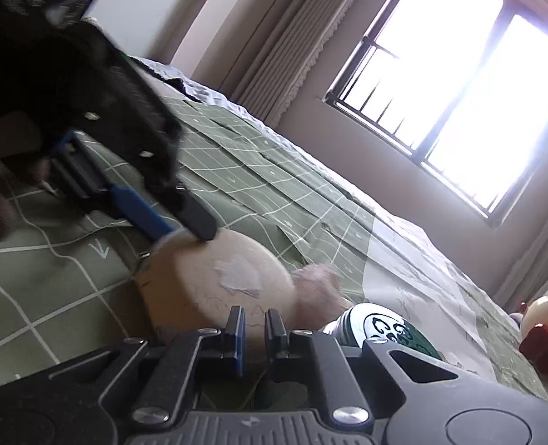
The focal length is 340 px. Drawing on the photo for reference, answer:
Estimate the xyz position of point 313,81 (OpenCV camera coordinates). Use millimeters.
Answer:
(263, -905, 2037)

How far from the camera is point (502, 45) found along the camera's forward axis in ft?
5.468

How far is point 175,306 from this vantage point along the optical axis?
0.502 feet

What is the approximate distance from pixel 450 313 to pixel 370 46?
1.975m

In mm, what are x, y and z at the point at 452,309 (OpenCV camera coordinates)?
(337, 158, 557)

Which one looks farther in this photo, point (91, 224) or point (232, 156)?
point (232, 156)

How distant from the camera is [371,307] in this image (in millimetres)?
152

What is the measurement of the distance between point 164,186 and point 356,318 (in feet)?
0.381

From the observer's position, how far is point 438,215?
193.4 cm

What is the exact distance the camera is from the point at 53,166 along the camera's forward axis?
0.180 meters

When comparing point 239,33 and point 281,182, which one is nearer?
point 281,182

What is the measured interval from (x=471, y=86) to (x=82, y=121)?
2.304 meters

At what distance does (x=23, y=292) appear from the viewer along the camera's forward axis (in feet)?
0.411

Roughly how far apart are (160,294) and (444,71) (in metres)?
2.289

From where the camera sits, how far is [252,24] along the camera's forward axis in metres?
1.905

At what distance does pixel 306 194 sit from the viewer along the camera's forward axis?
25.15 inches

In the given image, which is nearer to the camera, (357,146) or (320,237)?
(320,237)
